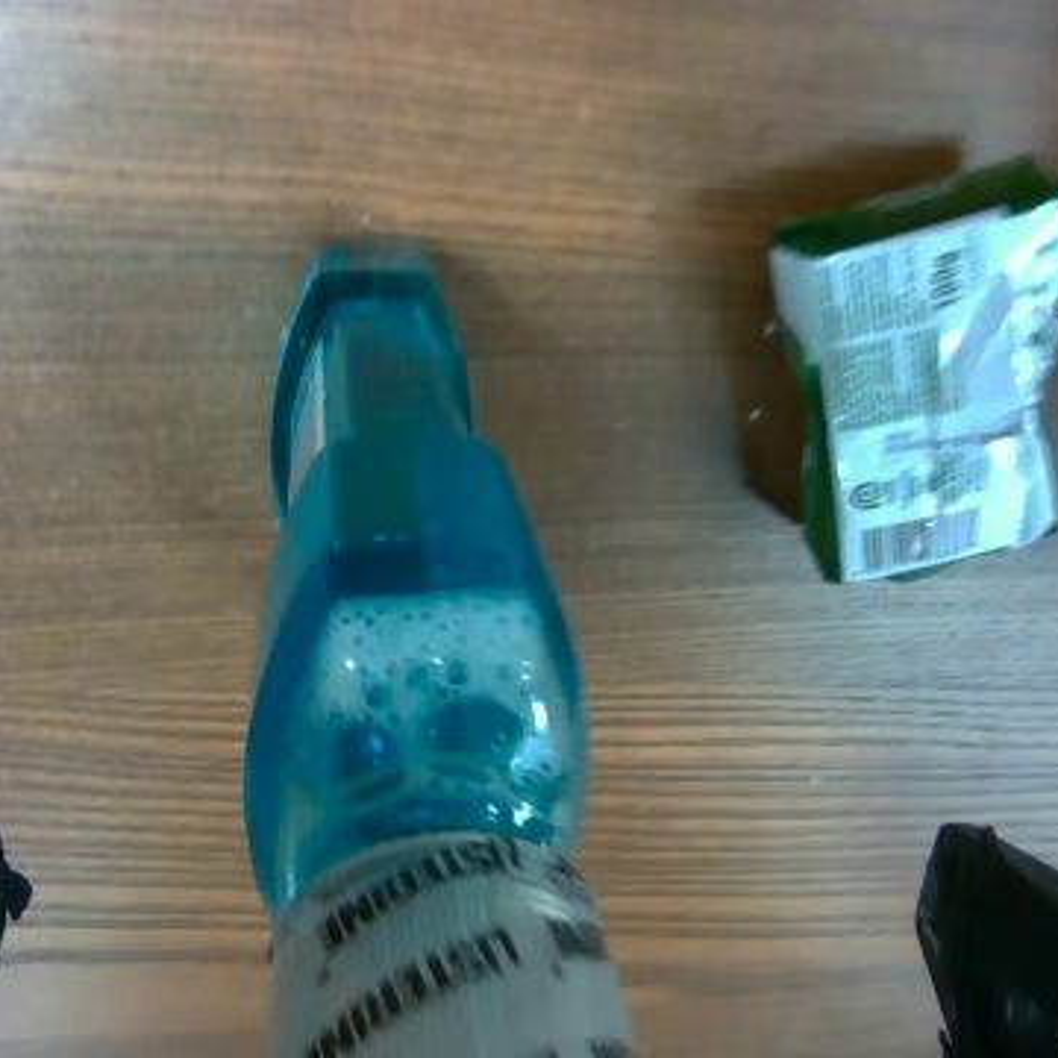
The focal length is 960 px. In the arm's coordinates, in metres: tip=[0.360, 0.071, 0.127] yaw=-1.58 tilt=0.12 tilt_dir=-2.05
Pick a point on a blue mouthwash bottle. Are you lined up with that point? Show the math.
Blue mouthwash bottle: at (418, 721)
Going straight down, the gripper lands at: (398, 379)
Error right in the image: about -0.004 m
Error up in the image: about 0.017 m (measured in the arm's xy plane; from this camera angle, the point appears below the landing spot)
Image right, in the arm's axes = (cos(yaw), sin(yaw)) = (cos(-1.58), sin(-1.58)) = (-0.009, -1.000)
Image up, in the arm's axes = (-sin(yaw), cos(yaw)) = (1.000, -0.009)
Move = error right * image right + error up * image up = -0.004 * (-0.009, -1.000) + 0.017 * (1.000, -0.009) = (0.017, 0.004) m
Target = tip + move = (0.360, 0.071) + (0.017, 0.004) = (0.377, 0.075) m
Distance to move = sqrt(0.017^2 + 0.004^2) = 0.017 m
Lined up (within 0.02 m)? 0.017 < 0.02, so yes
